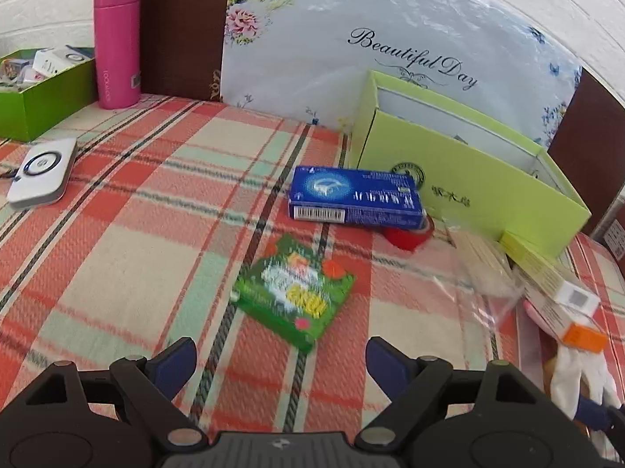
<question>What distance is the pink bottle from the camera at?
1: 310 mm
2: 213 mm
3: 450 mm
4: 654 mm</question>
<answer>1</answer>
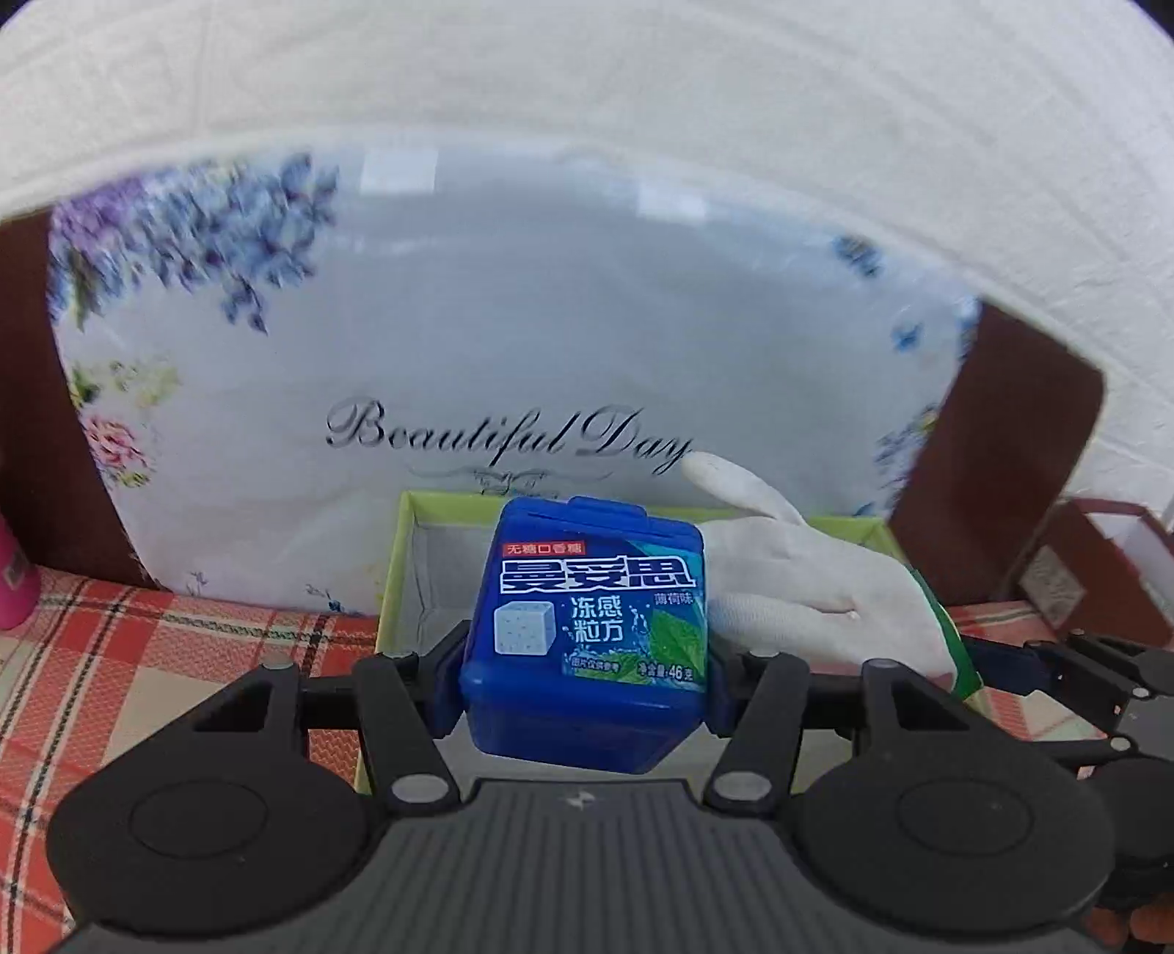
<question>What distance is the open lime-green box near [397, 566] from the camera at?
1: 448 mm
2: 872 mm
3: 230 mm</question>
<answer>3</answer>
